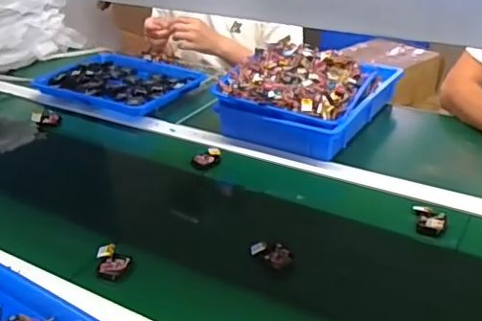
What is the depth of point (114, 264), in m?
0.724
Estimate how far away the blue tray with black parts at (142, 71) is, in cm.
126.5
